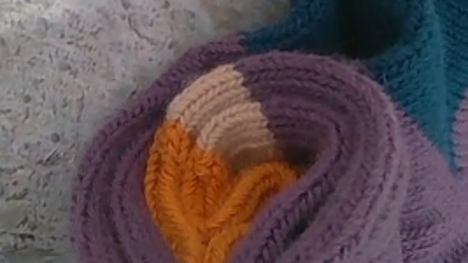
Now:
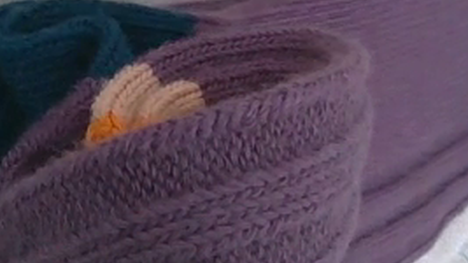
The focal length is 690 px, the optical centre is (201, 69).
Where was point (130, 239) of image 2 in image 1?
moved
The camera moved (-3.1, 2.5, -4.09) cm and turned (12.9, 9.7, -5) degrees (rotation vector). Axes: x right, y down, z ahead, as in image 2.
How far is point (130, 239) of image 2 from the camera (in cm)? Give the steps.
Match in image 1: it moved, so can't triangulate
Estimated depth: about 6.9 cm
